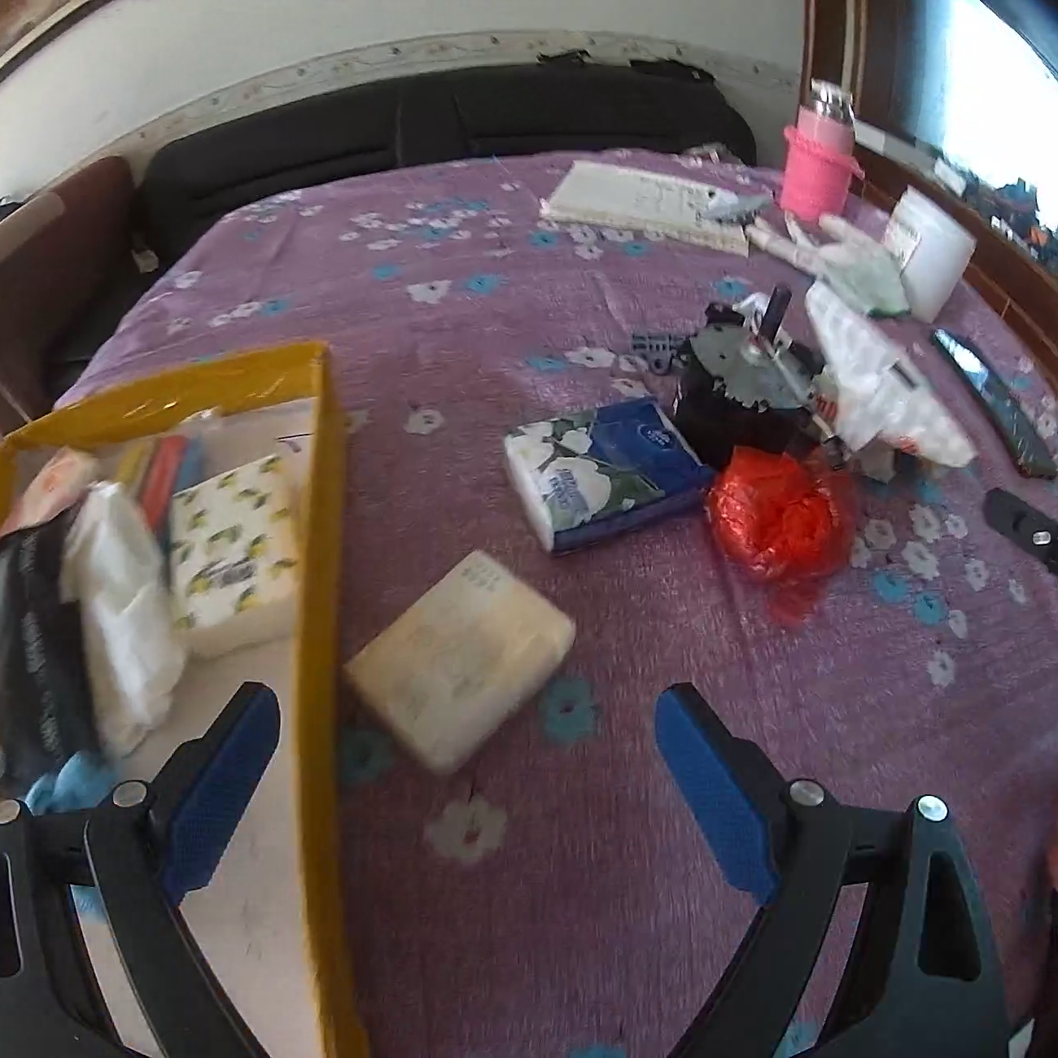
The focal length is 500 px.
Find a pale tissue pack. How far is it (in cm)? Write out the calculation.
Pixel: (460, 672)
Endpoints: (389, 728), (536, 590)
Size in pixels = sqrt((536 - 389)^2 + (728 - 590)^2) = 202 px
Actual size ≈ 6.4 cm
Distance from the camera = focal length * actual size / size in pixels = 500 * 6.4 / 202 = 15.8 cm
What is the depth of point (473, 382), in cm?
24.8
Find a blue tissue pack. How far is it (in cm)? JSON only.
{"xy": [602, 473], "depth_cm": 17.9}
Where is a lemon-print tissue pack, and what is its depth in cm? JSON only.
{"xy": [236, 554], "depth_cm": 17.0}
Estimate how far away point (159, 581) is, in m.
0.165
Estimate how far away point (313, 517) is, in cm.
16.3
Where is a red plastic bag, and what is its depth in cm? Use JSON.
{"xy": [777, 522], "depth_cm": 15.9}
